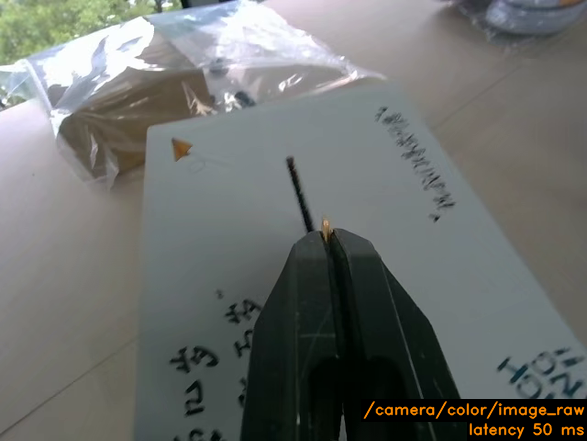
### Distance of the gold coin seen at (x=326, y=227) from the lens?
0.114 metres.

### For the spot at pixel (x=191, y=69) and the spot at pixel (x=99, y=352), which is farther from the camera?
The spot at pixel (x=191, y=69).

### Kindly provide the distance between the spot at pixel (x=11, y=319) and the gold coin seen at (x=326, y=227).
0.267 metres.

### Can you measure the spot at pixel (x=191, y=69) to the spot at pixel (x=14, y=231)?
0.211 metres.

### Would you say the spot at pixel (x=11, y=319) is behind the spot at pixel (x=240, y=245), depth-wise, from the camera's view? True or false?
True.

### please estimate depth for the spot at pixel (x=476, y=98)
0.382 metres.

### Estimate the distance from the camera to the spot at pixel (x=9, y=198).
0.331 metres.

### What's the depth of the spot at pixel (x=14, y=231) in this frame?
0.310 metres.

